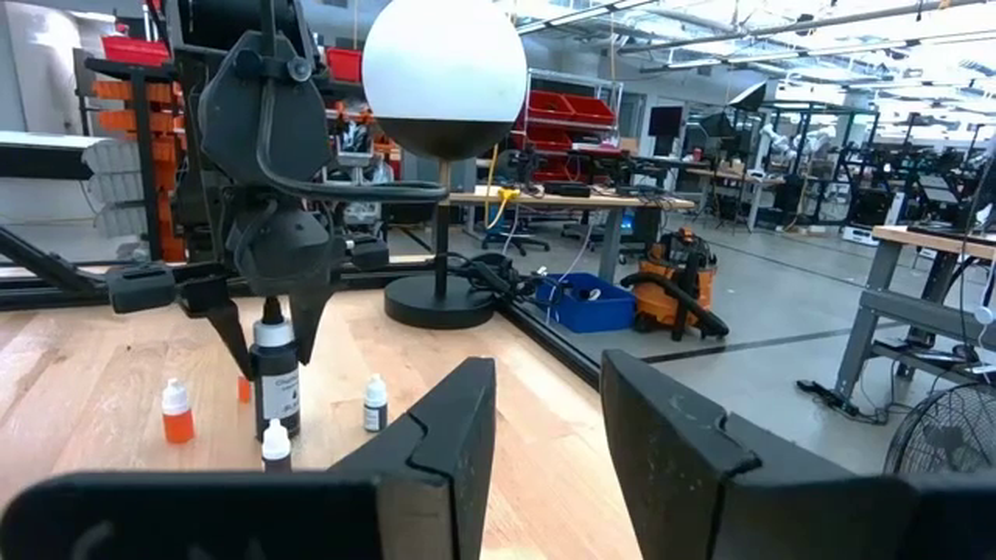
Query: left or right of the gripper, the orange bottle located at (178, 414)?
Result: left
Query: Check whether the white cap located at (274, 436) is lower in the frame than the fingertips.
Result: yes
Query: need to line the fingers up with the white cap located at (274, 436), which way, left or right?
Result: left
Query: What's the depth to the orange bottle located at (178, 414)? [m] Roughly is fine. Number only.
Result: 0.38
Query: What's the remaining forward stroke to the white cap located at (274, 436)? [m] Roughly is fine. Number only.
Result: 0.19
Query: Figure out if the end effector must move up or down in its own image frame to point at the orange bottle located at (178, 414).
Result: down
